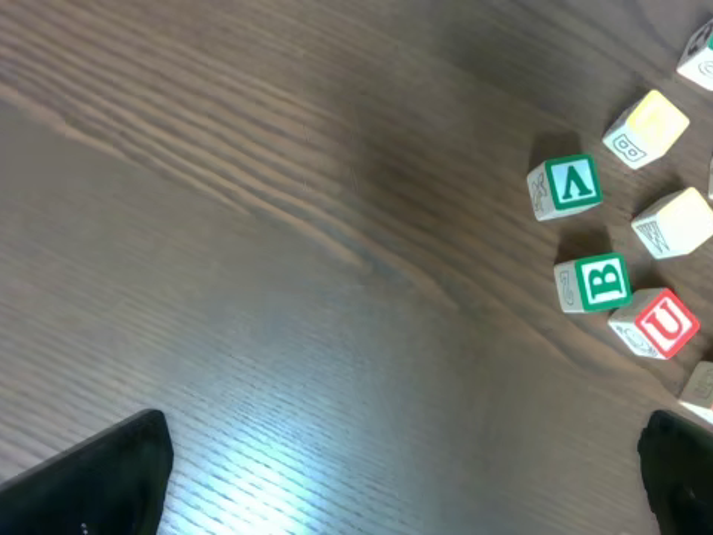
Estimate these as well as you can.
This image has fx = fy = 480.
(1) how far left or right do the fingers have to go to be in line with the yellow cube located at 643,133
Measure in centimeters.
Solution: Right by 14.3 centimeters
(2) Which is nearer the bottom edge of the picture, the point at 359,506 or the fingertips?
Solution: The point at 359,506
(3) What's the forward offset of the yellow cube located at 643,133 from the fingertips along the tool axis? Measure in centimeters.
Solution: About 21.9 centimeters
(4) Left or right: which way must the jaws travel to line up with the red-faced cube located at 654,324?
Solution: Right
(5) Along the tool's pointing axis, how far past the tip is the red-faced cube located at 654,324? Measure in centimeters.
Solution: About 16.0 centimeters
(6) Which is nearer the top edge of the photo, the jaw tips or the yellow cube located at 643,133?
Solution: The yellow cube located at 643,133
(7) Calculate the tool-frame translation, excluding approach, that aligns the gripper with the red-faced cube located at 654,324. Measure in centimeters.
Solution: Right by 14.4 centimeters, down by 7.6 centimeters
